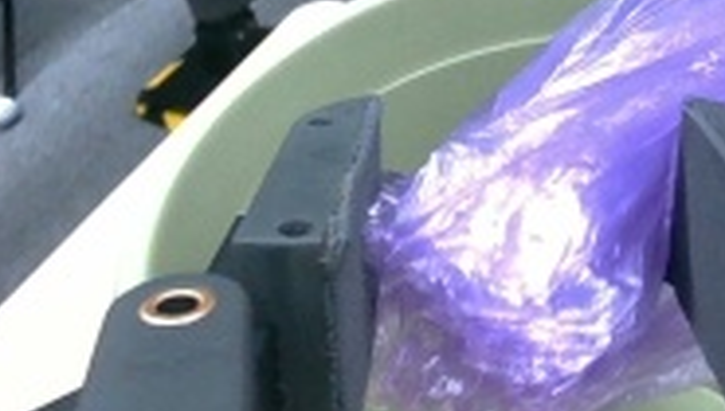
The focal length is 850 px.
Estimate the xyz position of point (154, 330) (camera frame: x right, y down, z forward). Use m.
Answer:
(-0.016, 0.010, 0.069)

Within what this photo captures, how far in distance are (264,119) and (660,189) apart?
0.536 feet

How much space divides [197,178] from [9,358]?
0.939 feet

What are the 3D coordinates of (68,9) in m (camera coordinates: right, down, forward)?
(-0.699, -0.476, 2.126)

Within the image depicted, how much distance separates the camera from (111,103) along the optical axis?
5.960 feet

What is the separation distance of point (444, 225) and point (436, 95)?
0.195 metres

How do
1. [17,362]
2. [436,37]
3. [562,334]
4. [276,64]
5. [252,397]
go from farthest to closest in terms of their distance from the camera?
[17,362]
[436,37]
[276,64]
[562,334]
[252,397]

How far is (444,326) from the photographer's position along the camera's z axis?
101mm

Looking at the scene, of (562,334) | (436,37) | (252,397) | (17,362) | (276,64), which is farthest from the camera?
(17,362)

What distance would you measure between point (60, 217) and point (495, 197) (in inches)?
62.34

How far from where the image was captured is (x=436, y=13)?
0.276m

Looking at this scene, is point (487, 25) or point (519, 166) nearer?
point (519, 166)

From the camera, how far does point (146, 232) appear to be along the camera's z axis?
209mm

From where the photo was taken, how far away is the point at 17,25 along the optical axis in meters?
2.115

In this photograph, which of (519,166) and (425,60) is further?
(425,60)

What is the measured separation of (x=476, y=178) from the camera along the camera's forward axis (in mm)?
102

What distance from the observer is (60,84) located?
1.898 metres

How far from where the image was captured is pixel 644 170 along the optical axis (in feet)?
0.348

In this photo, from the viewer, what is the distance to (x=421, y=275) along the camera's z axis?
9.9cm

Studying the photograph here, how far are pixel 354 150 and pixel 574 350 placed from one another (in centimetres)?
3.4

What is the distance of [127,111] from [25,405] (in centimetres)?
140.6

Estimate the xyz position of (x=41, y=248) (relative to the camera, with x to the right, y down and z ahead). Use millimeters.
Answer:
(-543, 71, 1543)

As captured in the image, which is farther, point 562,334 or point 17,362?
point 17,362
